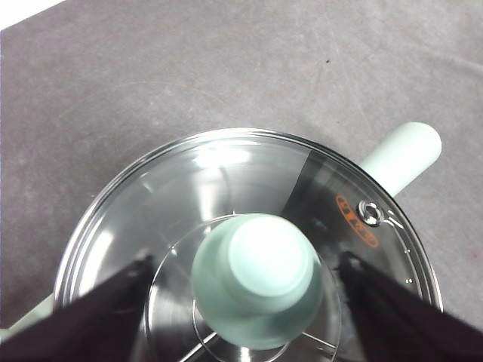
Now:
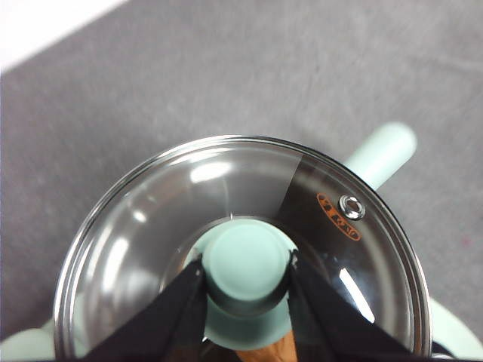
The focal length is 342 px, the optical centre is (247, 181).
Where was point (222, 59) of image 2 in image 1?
[227, 42]
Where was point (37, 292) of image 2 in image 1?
[9, 282]
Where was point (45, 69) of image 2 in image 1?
[34, 39]
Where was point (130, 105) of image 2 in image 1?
[125, 85]
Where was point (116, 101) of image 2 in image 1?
[110, 79]
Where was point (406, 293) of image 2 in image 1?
hidden
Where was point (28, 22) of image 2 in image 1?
out of view
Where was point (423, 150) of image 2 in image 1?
hidden
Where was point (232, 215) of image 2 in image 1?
[235, 216]
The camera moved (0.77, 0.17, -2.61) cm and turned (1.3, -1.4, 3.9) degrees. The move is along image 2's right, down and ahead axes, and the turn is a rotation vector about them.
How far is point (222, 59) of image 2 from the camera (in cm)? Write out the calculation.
Same point in image 1: (227, 42)
Lens distortion: small
Corrected for the turn = (227, 42) rotated by (-1.3, 1.4, -3.9) degrees = (226, 53)
Disparity in y = 53 - 59 = -6 px, too small to triangulate
Estimated depth ≈ 44.4 cm
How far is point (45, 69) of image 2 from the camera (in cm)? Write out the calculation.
Same point in image 1: (34, 39)
Lens distortion: small
Corrected for the turn = (34, 39) rotated by (-1.3, 1.4, -3.9) degrees = (39, 64)
Disparity in x = 39 - 45 = -6 px, too small to triangulate
Estimated depth ≈ 42.5 cm
